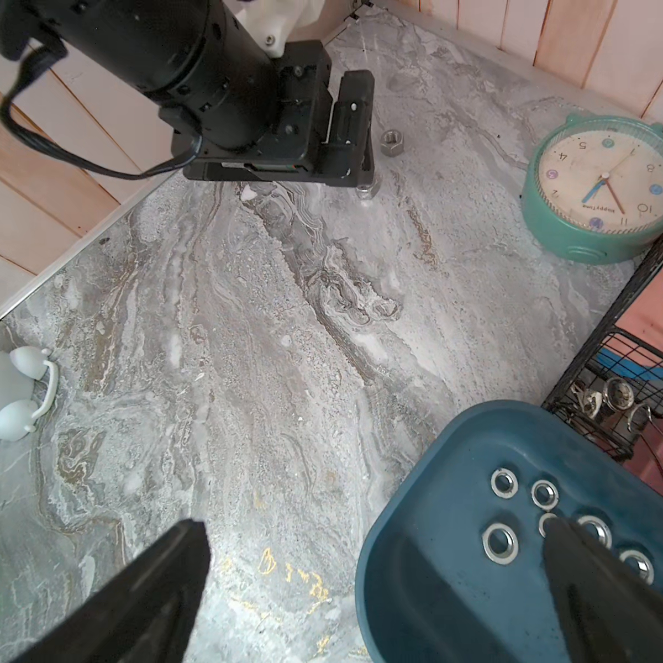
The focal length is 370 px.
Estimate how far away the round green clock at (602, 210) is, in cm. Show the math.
Actual size ≈ 12.7 cm
Endpoints: (593, 264), (618, 117)
Size in the image = sqrt((618 - 593)^2 + (264 - 117)^2) = 149 px
Distance from the camera = focal length * actual size / size in the image = 370 * 12.7 / 149 = 31.5 cm
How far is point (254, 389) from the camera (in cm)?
33.5
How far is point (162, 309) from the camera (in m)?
0.382
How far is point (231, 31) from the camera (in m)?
0.160
